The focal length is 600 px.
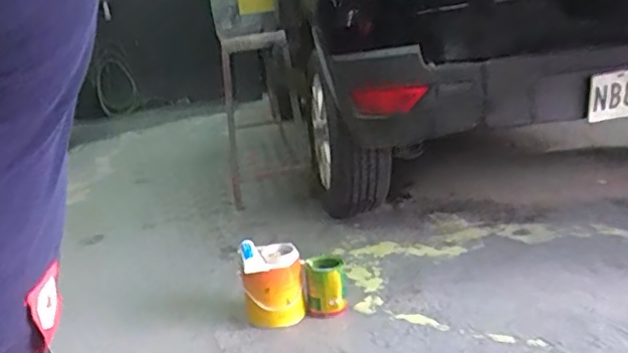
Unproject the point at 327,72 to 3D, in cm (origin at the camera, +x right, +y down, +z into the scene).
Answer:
(3.9, -32.9, 195.1)

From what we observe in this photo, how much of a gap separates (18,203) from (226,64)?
2250 mm

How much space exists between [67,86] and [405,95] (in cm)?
155.4

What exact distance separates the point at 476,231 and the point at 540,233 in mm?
184

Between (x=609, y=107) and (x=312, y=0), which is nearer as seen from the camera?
(x=609, y=107)

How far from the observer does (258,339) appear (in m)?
1.42

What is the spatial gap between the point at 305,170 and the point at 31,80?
241.4cm

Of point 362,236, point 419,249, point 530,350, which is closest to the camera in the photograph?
point 530,350

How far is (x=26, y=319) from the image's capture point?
0.23 m

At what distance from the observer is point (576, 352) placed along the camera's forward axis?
1288 millimetres

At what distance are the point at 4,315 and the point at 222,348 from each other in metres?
1.25

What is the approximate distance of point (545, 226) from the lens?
190.2 cm

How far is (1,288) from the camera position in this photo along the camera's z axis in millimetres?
221

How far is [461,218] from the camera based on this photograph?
1.99m

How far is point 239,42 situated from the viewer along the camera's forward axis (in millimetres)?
2328

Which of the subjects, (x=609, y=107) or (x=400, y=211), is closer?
(x=609, y=107)

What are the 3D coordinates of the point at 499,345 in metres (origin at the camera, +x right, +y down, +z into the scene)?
(0.396, 0.363, 1.310)

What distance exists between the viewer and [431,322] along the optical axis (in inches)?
56.11

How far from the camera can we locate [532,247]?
1.80 m

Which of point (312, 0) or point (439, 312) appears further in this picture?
point (312, 0)

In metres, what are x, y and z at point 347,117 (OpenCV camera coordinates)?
(0.098, -0.178, 1.852)

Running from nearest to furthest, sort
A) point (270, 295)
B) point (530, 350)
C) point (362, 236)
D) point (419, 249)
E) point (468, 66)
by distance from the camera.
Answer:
point (530, 350) < point (270, 295) < point (468, 66) < point (419, 249) < point (362, 236)

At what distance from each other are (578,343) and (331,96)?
1.00 metres
